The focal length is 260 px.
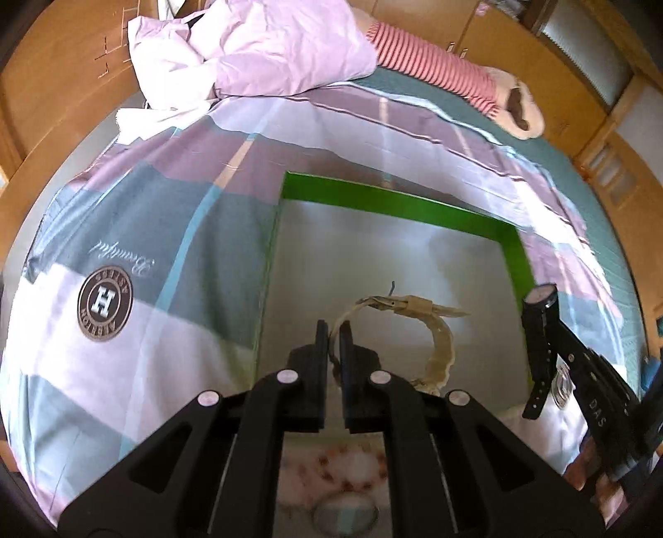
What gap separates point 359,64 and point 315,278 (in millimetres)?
521

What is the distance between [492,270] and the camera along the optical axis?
0.29 metres

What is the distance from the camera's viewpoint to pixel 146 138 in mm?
248

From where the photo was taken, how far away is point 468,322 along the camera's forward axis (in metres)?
0.24

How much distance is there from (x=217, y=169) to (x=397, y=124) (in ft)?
1.15

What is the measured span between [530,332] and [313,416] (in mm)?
170

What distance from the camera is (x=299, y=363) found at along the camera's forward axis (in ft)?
0.29

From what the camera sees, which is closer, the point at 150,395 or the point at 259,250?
the point at 150,395

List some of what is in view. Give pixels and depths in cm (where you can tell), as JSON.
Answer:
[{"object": "green-walled box", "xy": [390, 199], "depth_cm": 22.9}, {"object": "beige watch", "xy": [439, 335]}, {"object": "headboard", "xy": [62, 75]}]

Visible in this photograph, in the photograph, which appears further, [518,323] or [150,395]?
[518,323]

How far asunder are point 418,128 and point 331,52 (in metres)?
0.24

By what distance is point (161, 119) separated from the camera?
0.886 ft

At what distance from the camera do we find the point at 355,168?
0.34m

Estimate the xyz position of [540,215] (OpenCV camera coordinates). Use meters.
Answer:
(0.447, -0.102, 0.404)

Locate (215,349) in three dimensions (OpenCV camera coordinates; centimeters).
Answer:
(-9.6, 7.2, 18.8)

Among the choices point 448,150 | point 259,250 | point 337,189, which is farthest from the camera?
point 448,150

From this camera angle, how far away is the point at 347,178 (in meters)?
0.32

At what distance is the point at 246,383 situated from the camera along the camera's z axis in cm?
18.3
